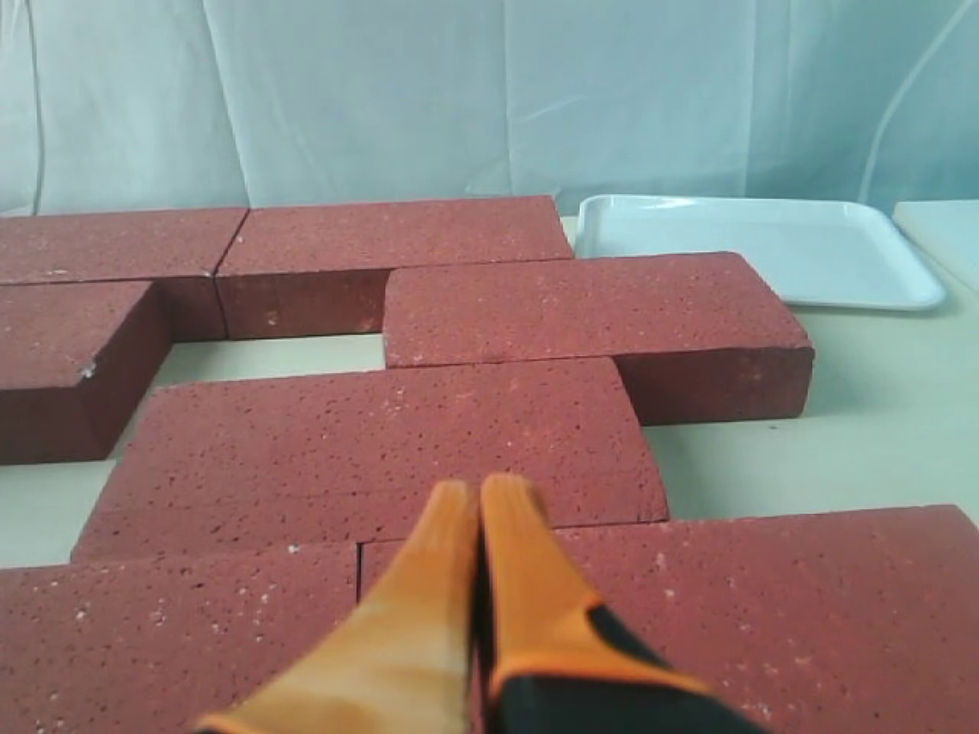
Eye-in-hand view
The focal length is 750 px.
### The dark-red speckled rectangular brick located at x=83, y=344 sideways from the fingers: how far (cm)? Answer in JSON. Count right as positive.
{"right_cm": -22.2}

### What forward advance puts the fingertips level with the dark-red speckled rectangular brick located at x=83, y=344 (cm)? Answer in JSON.
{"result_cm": 29.8}

